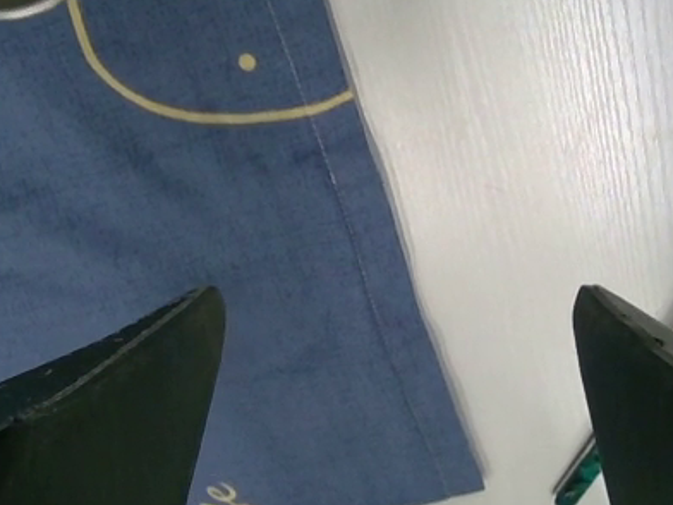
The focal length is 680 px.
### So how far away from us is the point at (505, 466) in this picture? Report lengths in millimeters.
363 millimeters

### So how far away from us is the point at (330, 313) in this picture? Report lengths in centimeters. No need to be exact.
32 centimeters

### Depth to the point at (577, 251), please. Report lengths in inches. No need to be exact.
12 inches

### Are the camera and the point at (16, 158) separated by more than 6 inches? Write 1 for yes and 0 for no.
1

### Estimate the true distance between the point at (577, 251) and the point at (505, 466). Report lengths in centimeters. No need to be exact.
14 centimeters

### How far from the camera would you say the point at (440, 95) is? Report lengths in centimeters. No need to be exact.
27 centimeters

